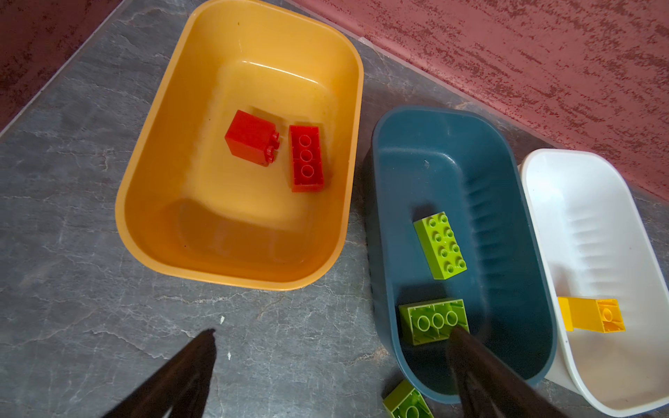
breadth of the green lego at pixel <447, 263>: 3.6 centimetres.
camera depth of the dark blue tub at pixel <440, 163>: 30.6 centimetres.
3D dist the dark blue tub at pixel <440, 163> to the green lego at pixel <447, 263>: 12.3 centimetres.
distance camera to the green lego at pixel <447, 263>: 25.3 centimetres.
